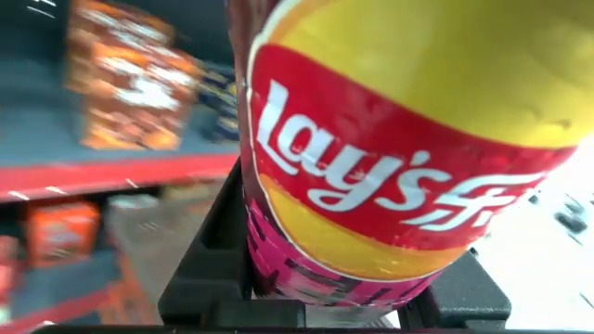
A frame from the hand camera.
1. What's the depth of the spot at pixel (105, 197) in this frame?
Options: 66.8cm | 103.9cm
66.8cm
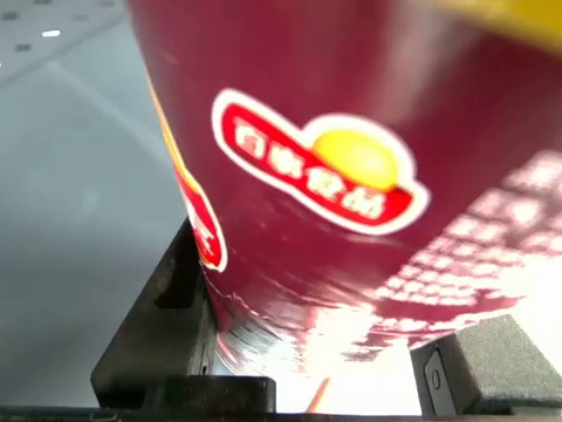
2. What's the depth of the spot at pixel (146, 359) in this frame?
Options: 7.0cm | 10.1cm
7.0cm
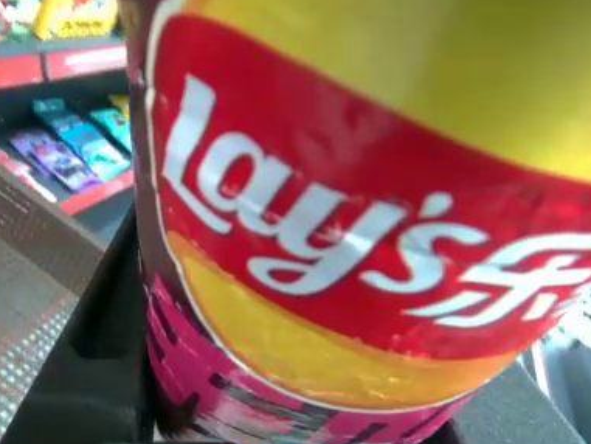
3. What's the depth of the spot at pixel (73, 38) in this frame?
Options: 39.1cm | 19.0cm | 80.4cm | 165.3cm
80.4cm
